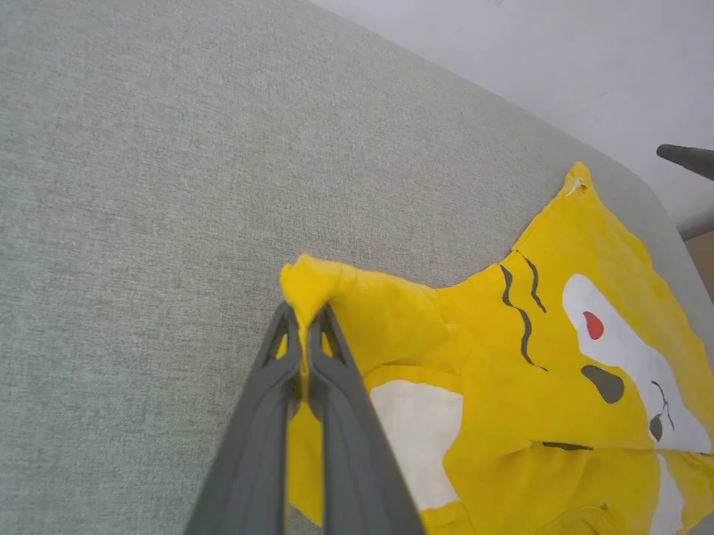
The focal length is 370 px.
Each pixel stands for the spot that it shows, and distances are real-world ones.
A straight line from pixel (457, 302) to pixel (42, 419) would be 21 centimeters long.
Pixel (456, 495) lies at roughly 18 centimeters from the camera.
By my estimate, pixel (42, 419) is 12 centimeters from the camera.
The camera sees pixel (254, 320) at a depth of 16 centimeters.
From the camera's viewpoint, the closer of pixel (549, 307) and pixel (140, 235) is pixel (140, 235).
